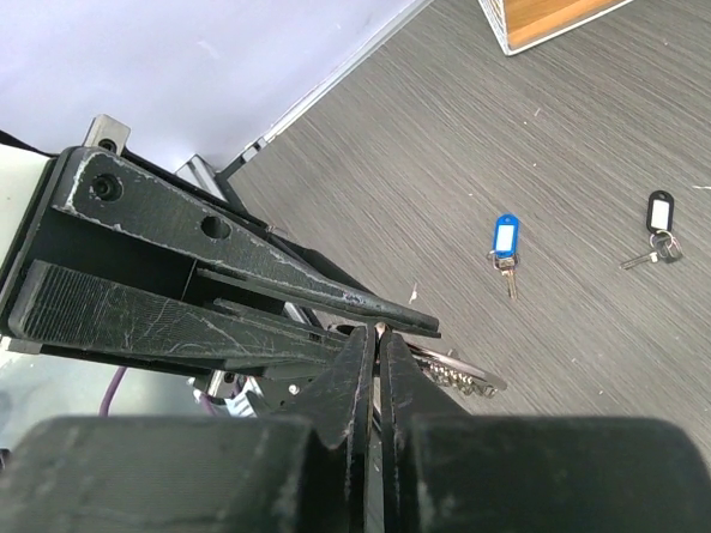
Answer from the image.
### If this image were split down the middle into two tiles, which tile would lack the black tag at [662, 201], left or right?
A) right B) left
B)

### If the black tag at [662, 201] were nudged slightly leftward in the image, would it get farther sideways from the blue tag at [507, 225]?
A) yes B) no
B)

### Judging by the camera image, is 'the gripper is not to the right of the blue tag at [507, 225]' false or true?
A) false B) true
B)

